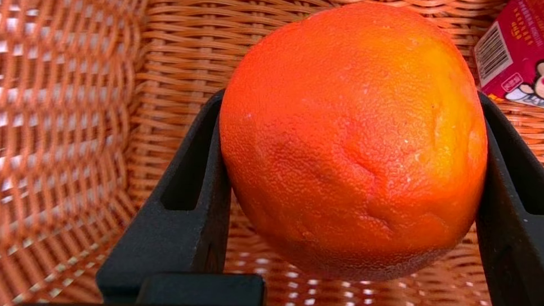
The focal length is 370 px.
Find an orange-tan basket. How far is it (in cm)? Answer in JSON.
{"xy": [116, 3], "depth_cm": 16.7}
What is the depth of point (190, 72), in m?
0.182
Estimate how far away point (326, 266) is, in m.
0.086
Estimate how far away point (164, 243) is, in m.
0.070
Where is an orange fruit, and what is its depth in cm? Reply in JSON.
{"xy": [352, 124], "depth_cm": 7.6}
